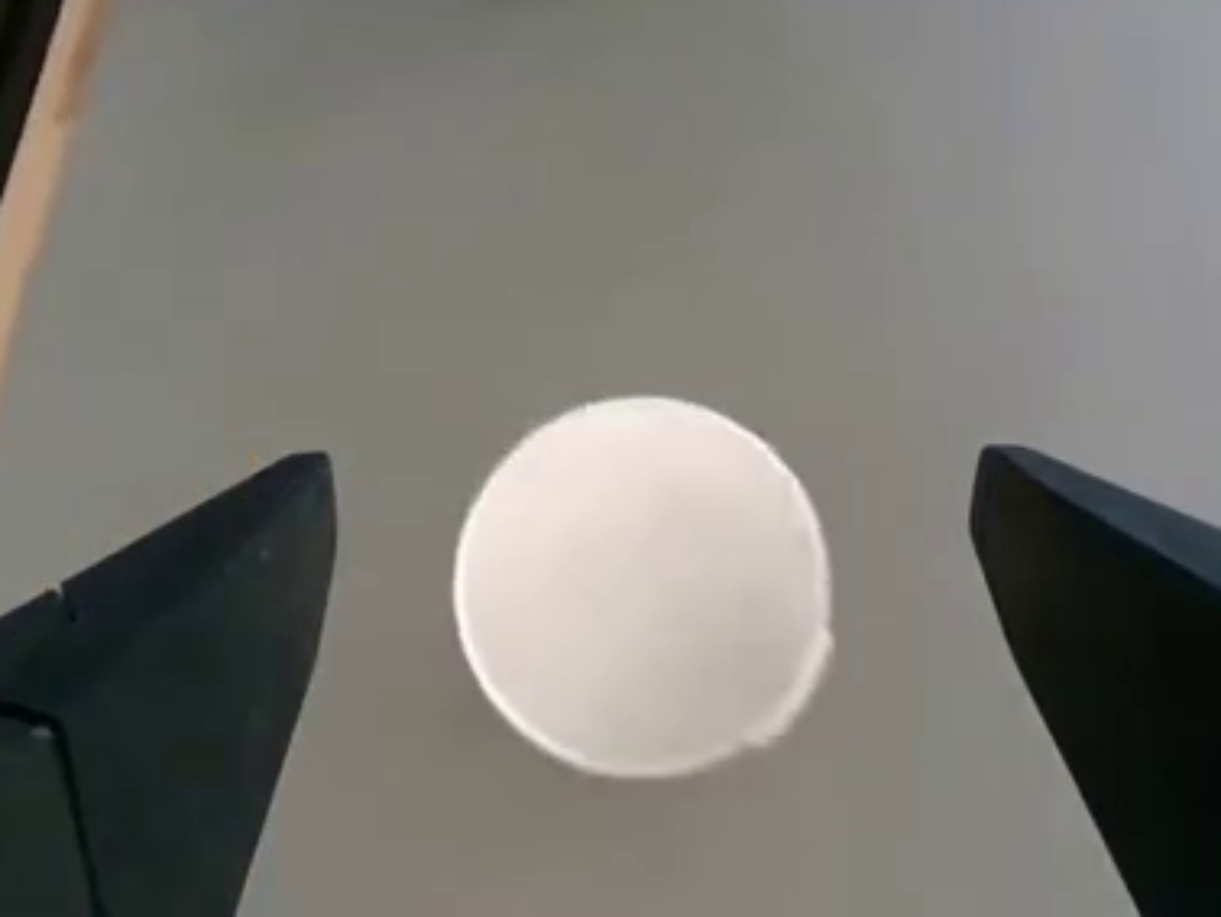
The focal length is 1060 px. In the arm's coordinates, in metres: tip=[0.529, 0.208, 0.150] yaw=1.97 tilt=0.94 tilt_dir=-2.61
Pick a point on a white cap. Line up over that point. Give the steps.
White cap: pixel (639, 549)
Going straight down, the gripper lands at: (696, 571)
Gap right in the picture ≈ -0.006 m
Gap up in the picture ≈ 0.003 m
Picture right, in the arm's axes = (cos(yaw), sin(yaw)) = (cos(1.97), sin(1.97)) = (-0.389, 0.921)
Picture up, in the arm's axes = (-sin(yaw), cos(yaw)) = (-0.921, -0.389)
Move = gap right · picture right + gap up · picture up = -0.006 · (-0.389, 0.921) + 0.003 · (-0.921, -0.389) = (0.000, -0.007) m
Target = tip + move = (0.529, 0.208) + (0.000, -0.007) = (0.529, 0.201) m
Length of the move = √(0.000² + (-0.007)²) = 0.007 m
Lined up before the move (within 0.02 m)? 0.007 < 0.02, so yes
